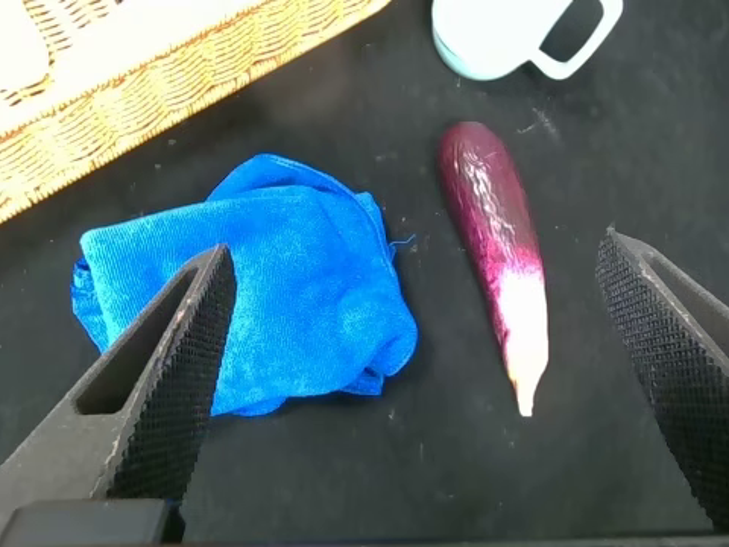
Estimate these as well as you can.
[request] How far apart are point column 350, row 218 and point column 424, row 154 in real space, point to point?
[reply] Around 79 mm
[request] Estimate depth: the blue cloth near column 257, row 281.
[reply] Around 237 mm
[request] Camera-to-point column 424, row 154 range?
[reply] Around 314 mm
[request] please estimate depth for point column 441, row 170
[reply] Around 302 mm
[request] Which one's further back, point column 350, row 218 or point column 330, row 98?
[reply] Point column 330, row 98
[request] What's the z-distance of point column 485, row 338 from the camera?
[reply] Around 291 mm
[request] Next: point column 407, row 333 or point column 679, row 101, which is closer to the camera?
[reply] Point column 407, row 333
